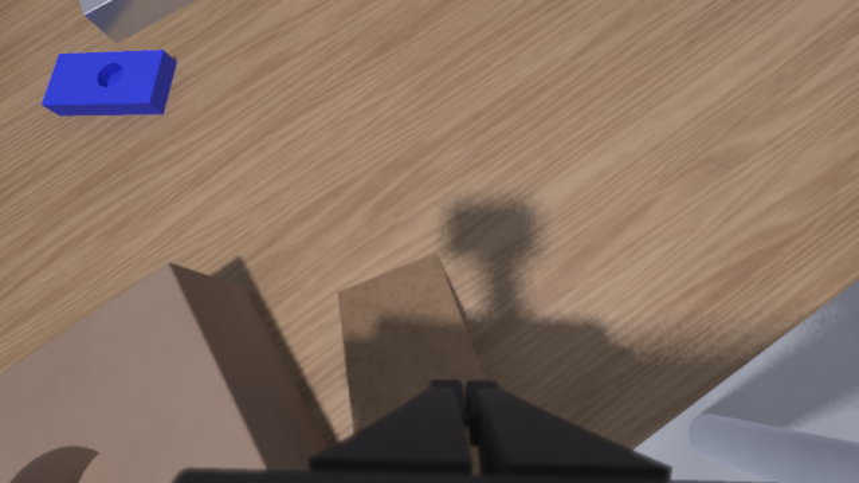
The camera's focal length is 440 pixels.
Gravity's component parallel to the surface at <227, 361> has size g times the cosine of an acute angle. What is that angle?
0°.
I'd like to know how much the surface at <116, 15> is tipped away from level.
90°.
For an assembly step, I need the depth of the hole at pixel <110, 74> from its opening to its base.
0.6 cm.
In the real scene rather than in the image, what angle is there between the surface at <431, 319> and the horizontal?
31°.
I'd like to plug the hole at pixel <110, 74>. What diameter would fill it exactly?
1.4 cm.
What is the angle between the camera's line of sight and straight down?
18°.
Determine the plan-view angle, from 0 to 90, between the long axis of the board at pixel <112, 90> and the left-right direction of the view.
4°.
